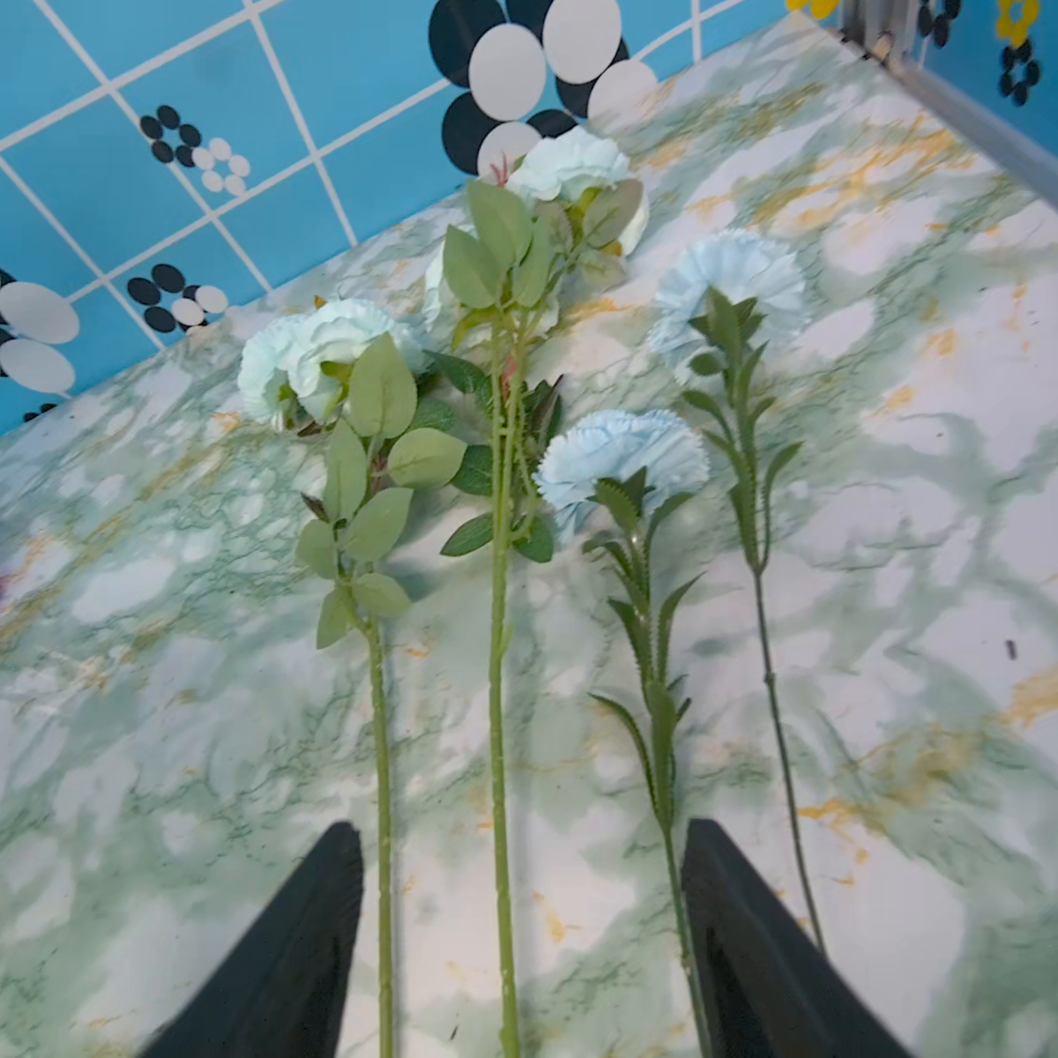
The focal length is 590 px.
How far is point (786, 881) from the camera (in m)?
0.190
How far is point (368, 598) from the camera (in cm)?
27.8
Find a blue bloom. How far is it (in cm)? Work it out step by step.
Location: (617, 443)
Opposite edges: (540, 489), (696, 435)
Size in pixels = sqrt((696 - 540)^2 + (489 - 435)^2) = 165 px
Real size: about 6.4 cm
Distance = focal length * real size / size in pixels = 590 * 6.4 / 165 = 22.9 cm
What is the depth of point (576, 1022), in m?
0.192
